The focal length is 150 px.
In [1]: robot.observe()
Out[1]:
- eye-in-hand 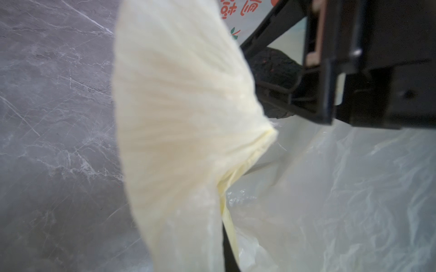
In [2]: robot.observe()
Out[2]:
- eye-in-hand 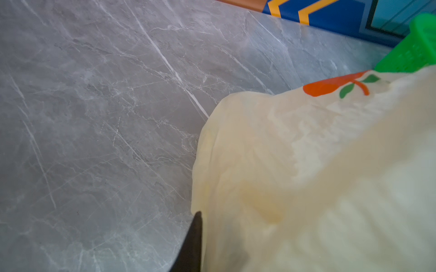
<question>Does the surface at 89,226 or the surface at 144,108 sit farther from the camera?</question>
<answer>The surface at 144,108.</answer>
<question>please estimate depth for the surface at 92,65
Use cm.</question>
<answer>24.3 cm.</answer>
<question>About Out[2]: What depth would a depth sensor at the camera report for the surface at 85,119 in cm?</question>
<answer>21.6 cm.</answer>
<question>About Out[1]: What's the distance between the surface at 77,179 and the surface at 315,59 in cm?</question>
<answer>31.1 cm.</answer>
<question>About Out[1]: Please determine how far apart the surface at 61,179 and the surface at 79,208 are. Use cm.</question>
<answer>5.0 cm.</answer>
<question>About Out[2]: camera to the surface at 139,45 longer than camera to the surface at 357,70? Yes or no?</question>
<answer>No.</answer>
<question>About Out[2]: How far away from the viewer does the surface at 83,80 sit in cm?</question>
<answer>23.2 cm.</answer>
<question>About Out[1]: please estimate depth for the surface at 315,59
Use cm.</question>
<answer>6.7 cm.</answer>
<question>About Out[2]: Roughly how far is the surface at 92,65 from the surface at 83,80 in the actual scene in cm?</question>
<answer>2.9 cm.</answer>
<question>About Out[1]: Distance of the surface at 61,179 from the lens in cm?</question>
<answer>22.6 cm.</answer>
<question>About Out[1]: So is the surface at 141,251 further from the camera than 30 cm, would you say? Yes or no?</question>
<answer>No.</answer>
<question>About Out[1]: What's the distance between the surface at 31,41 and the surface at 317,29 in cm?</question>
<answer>47.6 cm.</answer>
